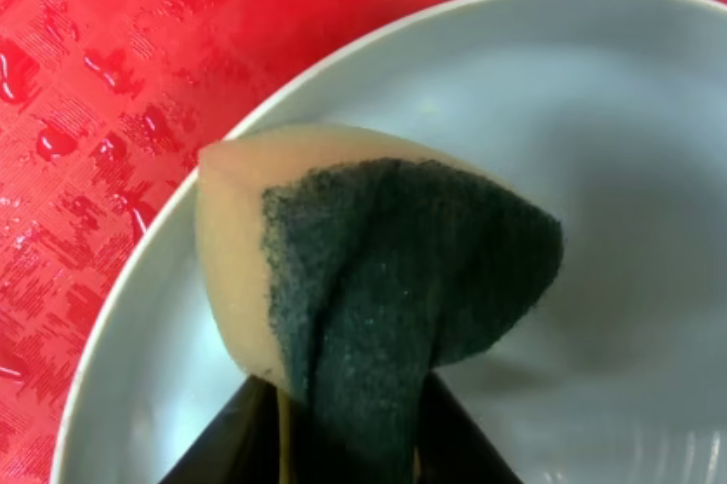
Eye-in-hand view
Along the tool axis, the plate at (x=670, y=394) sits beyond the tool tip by 25 mm.
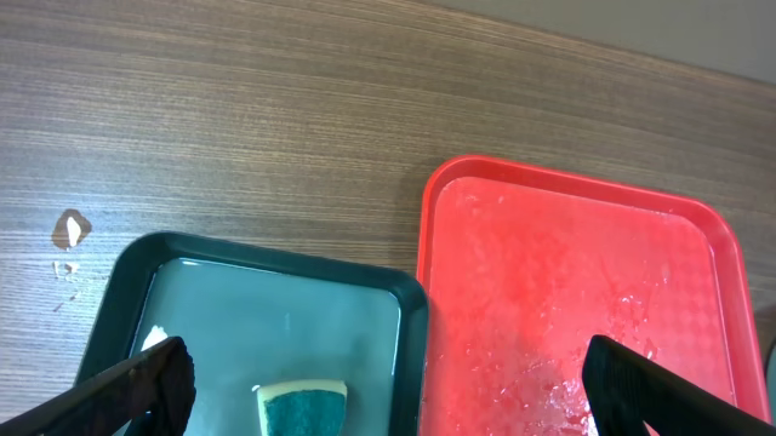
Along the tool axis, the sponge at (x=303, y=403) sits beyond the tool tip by 88 mm.
